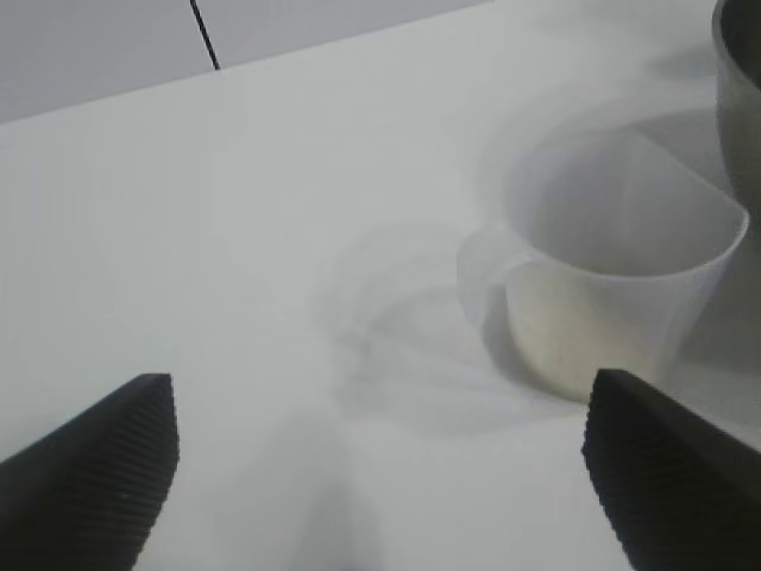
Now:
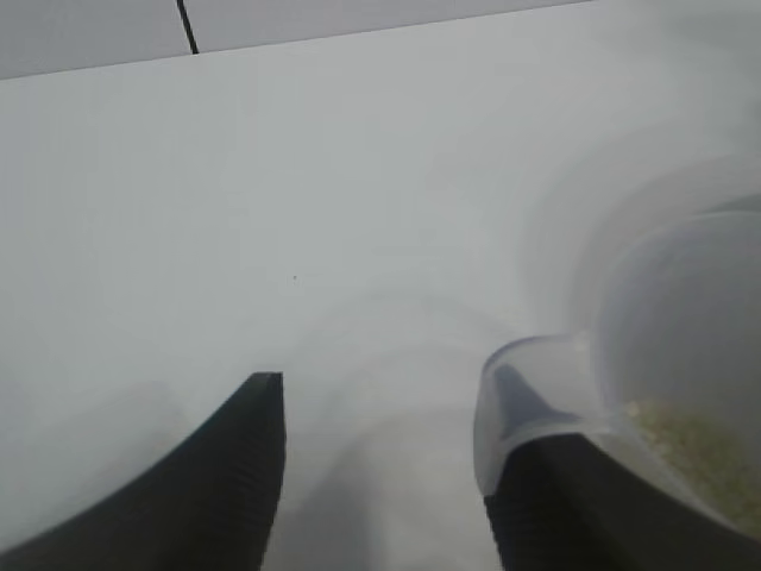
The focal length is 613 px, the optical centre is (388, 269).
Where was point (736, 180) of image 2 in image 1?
[627, 109]
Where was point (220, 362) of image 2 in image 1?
[280, 268]
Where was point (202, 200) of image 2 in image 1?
[245, 169]
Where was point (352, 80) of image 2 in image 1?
[341, 71]
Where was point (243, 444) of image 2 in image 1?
on the gripper
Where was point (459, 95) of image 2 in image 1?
[424, 73]
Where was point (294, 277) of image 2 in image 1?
[320, 211]
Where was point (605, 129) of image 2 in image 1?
[534, 85]
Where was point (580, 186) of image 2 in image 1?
[517, 127]
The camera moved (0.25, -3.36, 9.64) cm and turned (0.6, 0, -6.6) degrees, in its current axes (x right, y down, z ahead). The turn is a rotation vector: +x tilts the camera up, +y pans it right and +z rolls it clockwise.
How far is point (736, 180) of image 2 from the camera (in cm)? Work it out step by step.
Same point in image 1: (627, 109)
Lens distortion: small
With the camera's turn undone = (627, 109) rotated by (-0.6, 0, 6.6) degrees = (643, 144)
Disparity in x = 643 - 736 = -93 px
Pixels from centre = 643 - 388 = 255 px
Depth = (focal length · move right - pixels from centre · move ahead) / disparity = (613 · 0.25 - 255 · 9.64) / (-93) = (153.25 - 2458.2) / (-93) = -2304.95 / (-93) = 24.8 cm
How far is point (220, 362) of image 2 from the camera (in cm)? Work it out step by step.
Same point in image 1: (280, 268)
Lens distortion: small
With the camera's turn undone = (280, 268) rotated by (-0.6, 0, 6.6) degrees = (280, 262)
Disparity in y = 262 - 362 = -100 px
Pixels from centre = 262 - 269 = -7 px
Depth = (focal length · move down - pixels from centre · move ahead) / disparity = (613 · (-3.36) - (-7) · 9.64) / (-100) = (-2059.68 - (-67.48)) / (-100) = -1992.2 / (-100) = 19.9 cm
